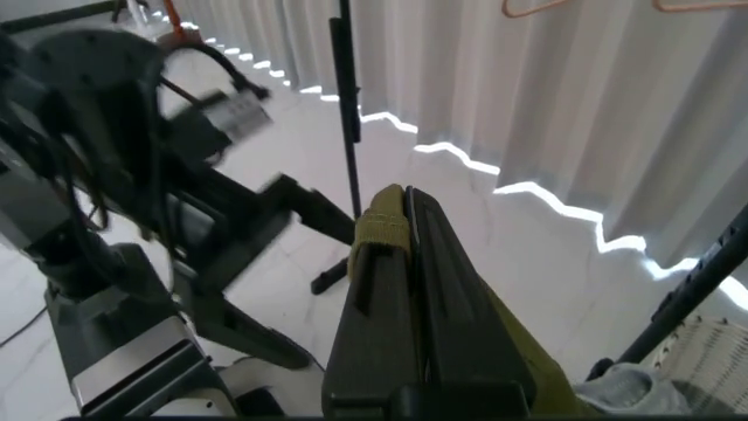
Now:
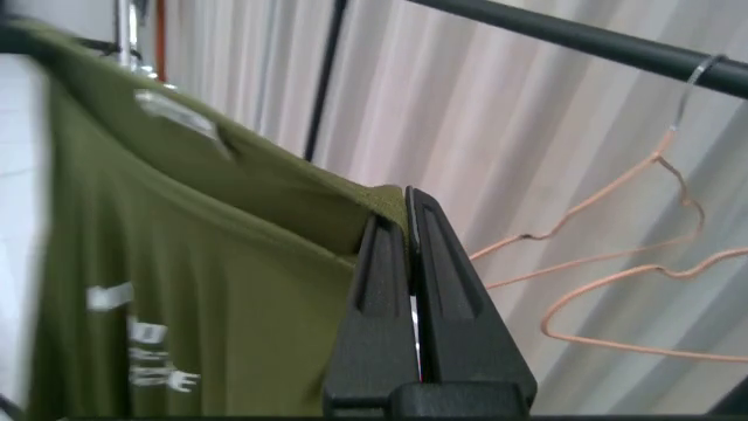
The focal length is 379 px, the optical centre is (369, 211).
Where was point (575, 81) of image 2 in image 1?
out of view
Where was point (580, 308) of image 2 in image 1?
[679, 85]
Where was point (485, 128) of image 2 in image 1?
out of view
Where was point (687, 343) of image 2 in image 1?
out of view
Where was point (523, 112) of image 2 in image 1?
out of view
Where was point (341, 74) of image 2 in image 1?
out of view
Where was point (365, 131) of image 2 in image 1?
out of view
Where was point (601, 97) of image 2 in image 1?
out of view
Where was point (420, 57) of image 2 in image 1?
out of view
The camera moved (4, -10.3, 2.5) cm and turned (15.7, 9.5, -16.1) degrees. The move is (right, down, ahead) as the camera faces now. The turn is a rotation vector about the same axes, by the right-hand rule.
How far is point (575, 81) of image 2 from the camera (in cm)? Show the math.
In image 1: out of view, so can't triangulate
Estimated depth ≈ 97.0 cm
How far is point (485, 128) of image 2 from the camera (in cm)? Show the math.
In image 1: out of view, so can't triangulate
Estimated depth ≈ 116.9 cm
